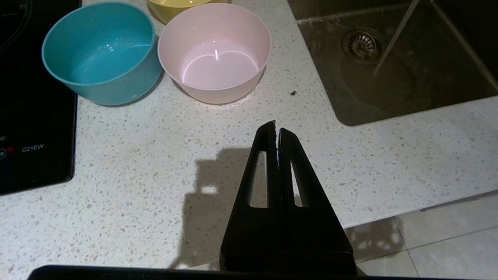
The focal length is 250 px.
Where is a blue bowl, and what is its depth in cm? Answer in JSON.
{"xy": [102, 50], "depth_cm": 30.7}
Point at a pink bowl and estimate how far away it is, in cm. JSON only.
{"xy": [214, 50], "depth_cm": 31.5}
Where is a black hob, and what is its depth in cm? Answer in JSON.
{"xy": [35, 136], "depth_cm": 26.1}
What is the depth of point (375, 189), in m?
0.248
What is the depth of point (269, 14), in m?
0.339
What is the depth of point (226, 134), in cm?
26.9
